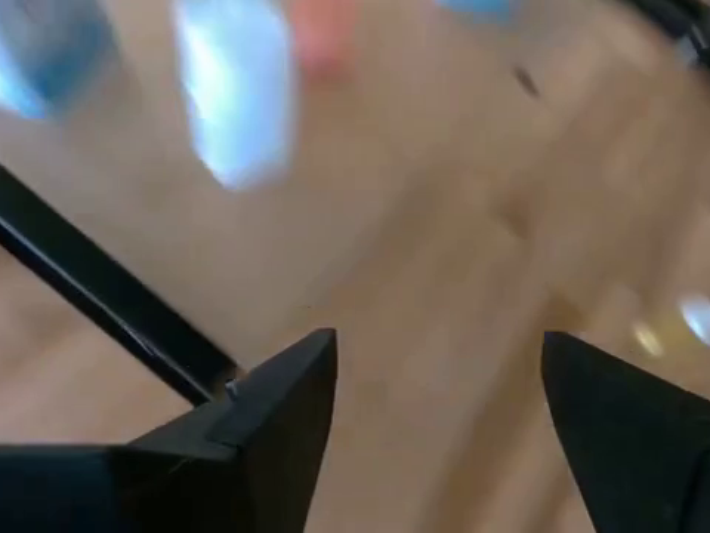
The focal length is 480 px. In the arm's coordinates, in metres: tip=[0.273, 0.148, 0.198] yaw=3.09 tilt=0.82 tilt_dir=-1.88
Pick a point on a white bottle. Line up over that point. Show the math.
White bottle: pixel (232, 31)
Spot straight below the gripper: (335, 441)
Gap right in the image ≈ -0.061 m
Gap up in the image ≈ 0.092 m
Image right, in the arm's axes = (cos(yaw), sin(yaw)) = (cos(3.09), sin(3.09)) = (-0.999, 0.052)
Image up, in the arm's axes = (-sin(yaw), cos(yaw)) = (-0.052, -0.999)
Move = gap right * image right + gap up * image up = -0.061 * (-0.999, 0.052) + 0.092 * (-0.052, -0.999) = (0.056, -0.095) m
New position = tip + move = (0.273, 0.148) + (0.056, -0.095) = (0.329, 0.053) m
Length of the move = sqrt(0.056^2 + (-0.095)^2) = 0.110 m
Lined up before moving (within 0.02 m)? 0.110 >= 0.02, so no
